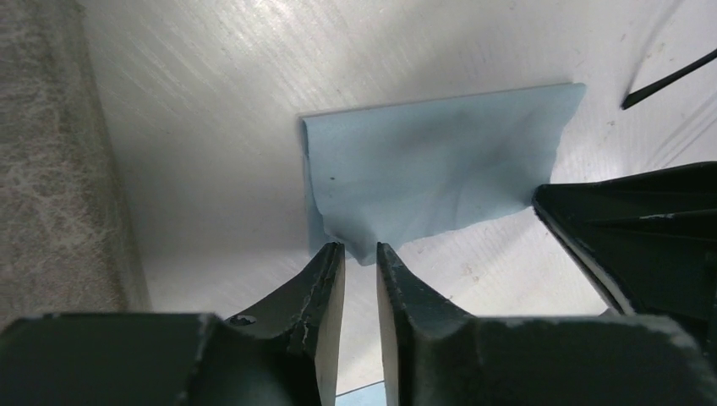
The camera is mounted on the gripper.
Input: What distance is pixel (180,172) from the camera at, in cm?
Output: 12.1 cm
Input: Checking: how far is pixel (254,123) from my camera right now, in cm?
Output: 12.4 cm
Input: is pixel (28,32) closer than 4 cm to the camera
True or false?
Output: false
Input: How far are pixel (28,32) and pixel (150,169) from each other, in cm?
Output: 5.3 cm
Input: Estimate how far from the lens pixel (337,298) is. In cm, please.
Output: 10.7 cm
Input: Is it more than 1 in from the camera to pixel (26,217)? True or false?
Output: true
